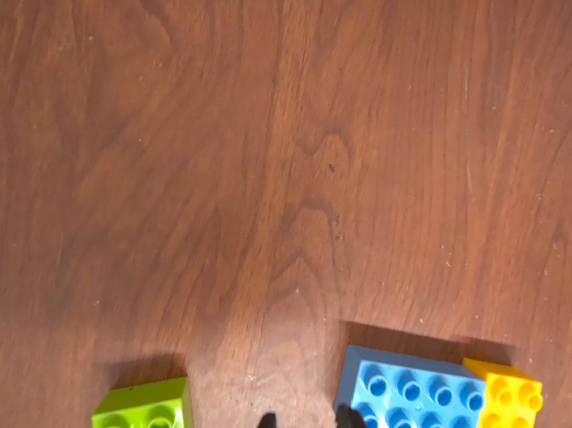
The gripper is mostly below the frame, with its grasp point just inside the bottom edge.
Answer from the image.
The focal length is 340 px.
Question: Is the lime green brick at pixel (142,419) rightward of where the gripper currently is?
Answer: no

Question: Quick one: is the blue brick at pixel (418,400) leftward of the tool tip?
Answer: no

Question: Tell me the along-axis distance from the gripper's tips to the blue brick at pixel (418,400). I need it in centimeters. Leave out the unit.
Answer: 3.9

Question: Ignoring left-right and up-down, how far ahead of the fingers along the approach axis is the lime green brick at pixel (142,419) in centimeters? Leave out the unit.
Answer: 2.1

